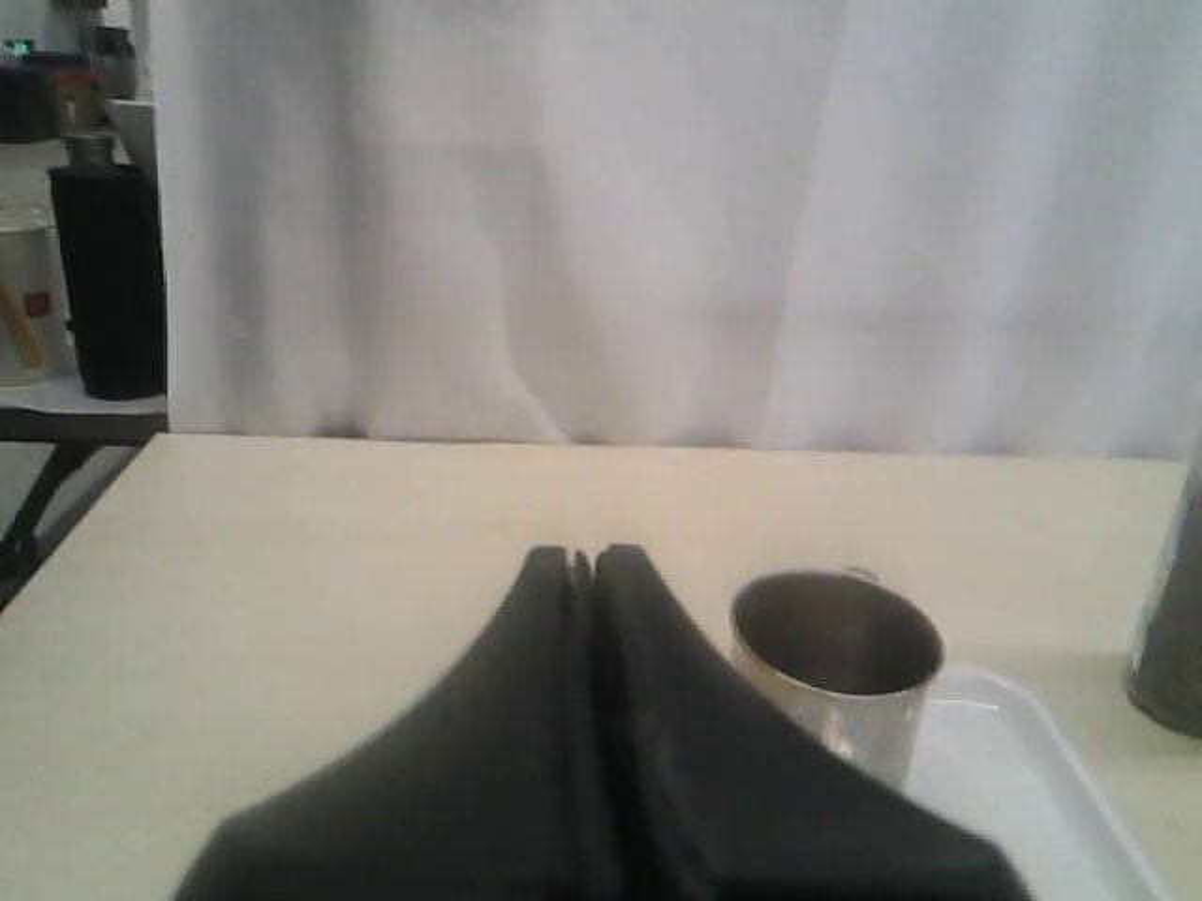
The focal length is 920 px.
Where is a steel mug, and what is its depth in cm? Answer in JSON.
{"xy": [840, 652], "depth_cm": 39.8}
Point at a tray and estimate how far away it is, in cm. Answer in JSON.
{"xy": [996, 768], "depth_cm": 40.9}
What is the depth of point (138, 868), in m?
0.35
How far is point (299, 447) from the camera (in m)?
0.67
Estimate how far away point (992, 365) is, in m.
0.69
